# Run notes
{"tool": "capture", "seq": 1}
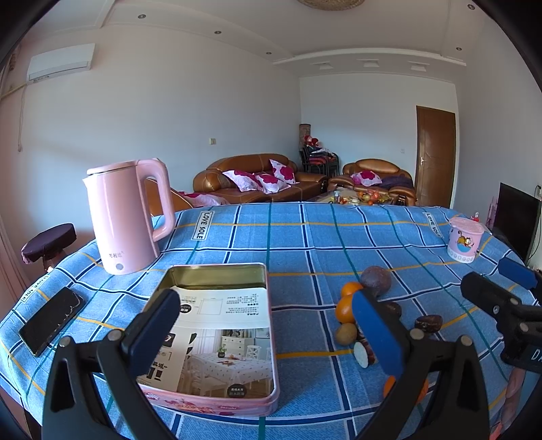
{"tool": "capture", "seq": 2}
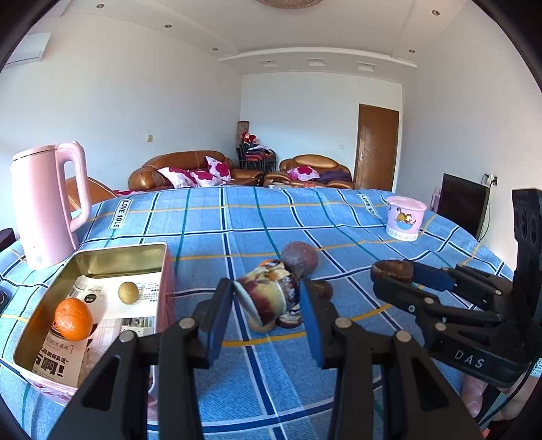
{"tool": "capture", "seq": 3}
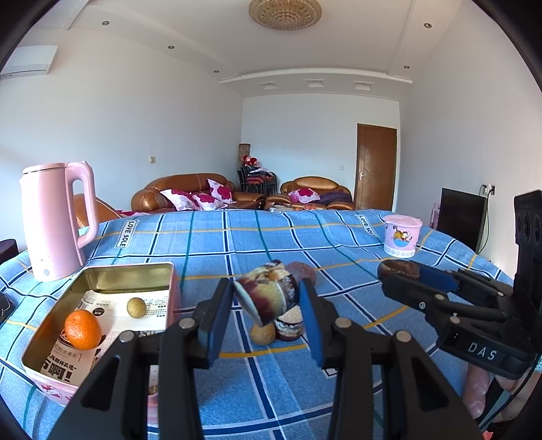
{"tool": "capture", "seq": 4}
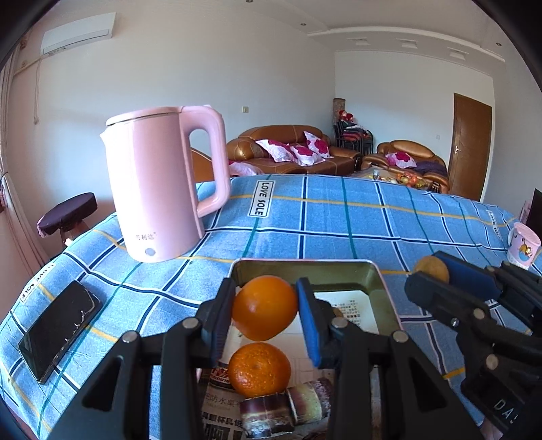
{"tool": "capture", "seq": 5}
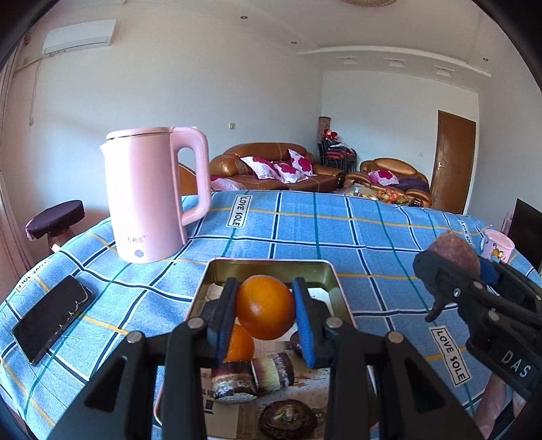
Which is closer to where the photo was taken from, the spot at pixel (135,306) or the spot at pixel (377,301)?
The spot at pixel (135,306)
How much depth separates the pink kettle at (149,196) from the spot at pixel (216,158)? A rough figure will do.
2169 mm
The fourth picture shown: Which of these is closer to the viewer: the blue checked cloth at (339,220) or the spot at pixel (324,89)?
The blue checked cloth at (339,220)
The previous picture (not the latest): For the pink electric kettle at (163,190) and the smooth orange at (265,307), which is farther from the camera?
The pink electric kettle
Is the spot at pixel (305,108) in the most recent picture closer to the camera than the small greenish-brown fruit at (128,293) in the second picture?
No
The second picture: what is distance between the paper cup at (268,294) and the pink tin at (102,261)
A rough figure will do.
255 mm
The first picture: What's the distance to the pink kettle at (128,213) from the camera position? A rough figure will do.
329 mm
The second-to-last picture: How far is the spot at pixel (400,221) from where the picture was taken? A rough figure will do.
321 mm
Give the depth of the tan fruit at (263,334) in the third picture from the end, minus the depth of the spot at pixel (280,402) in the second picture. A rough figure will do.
70 mm
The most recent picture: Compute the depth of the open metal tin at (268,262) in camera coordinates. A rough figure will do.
248 mm
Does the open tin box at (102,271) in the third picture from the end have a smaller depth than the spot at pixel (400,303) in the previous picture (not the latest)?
No
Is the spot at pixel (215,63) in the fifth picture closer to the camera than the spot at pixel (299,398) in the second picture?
No
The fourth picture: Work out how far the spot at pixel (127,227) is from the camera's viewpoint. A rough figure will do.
254 mm
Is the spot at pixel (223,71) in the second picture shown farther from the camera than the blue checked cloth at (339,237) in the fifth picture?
Yes
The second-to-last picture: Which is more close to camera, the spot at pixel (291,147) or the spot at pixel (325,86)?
The spot at pixel (291,147)
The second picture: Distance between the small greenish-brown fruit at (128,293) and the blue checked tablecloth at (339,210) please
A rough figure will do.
455 mm
